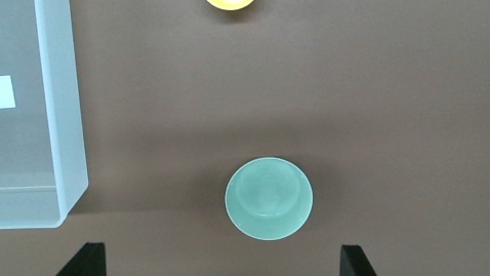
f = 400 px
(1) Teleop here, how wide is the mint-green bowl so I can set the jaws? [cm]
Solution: 12.4
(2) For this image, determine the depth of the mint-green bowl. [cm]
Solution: 59.4
